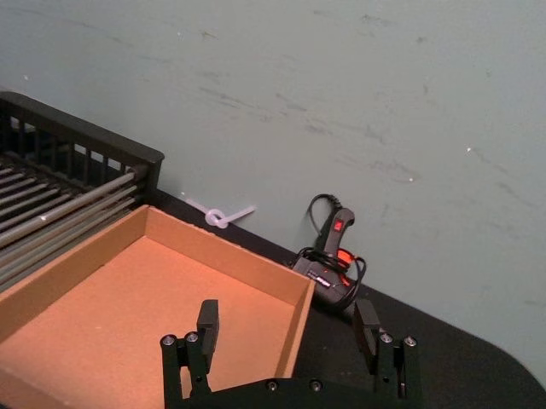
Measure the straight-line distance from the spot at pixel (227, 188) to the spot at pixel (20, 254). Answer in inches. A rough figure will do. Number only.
10

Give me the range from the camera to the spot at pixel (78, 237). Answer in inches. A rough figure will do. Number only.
12

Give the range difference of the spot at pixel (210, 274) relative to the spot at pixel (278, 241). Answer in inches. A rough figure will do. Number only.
-4

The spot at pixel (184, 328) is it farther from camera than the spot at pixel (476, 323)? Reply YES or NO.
NO

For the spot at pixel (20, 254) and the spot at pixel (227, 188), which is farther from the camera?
spot at pixel (227, 188)

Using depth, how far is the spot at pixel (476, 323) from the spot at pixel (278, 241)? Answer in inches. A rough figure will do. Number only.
10

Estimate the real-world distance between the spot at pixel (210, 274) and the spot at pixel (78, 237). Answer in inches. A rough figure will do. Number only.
5

